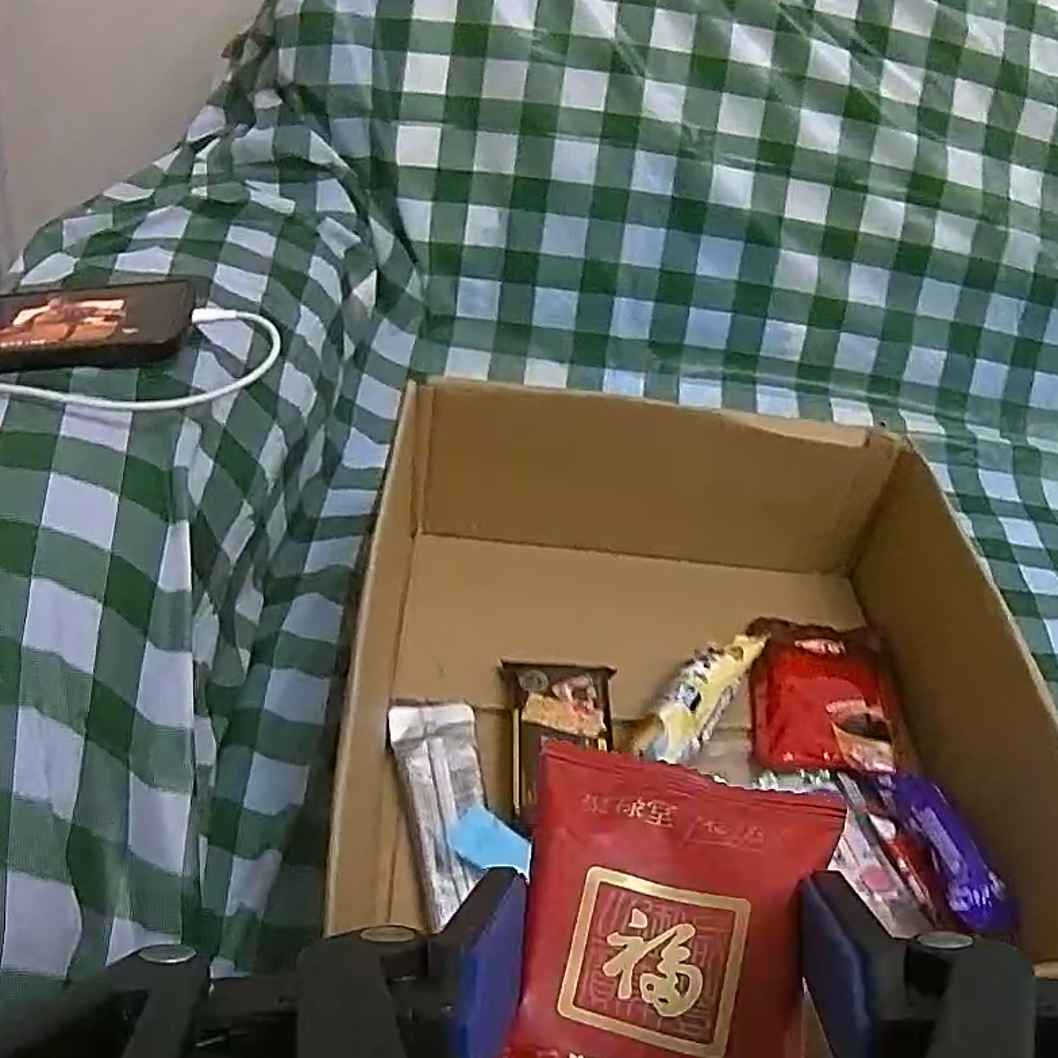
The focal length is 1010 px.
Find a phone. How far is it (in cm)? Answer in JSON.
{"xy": [138, 320], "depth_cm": 42.5}
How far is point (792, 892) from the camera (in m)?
0.154
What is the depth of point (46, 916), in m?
0.274
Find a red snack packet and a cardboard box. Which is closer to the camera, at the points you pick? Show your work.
Red snack packet: at (820, 704), depth ≈ 51.4 cm
Cardboard box: at (580, 529), depth ≈ 57.8 cm
Compare the depths: 51.4 < 57.8
Answer: red snack packet
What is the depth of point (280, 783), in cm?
45.0
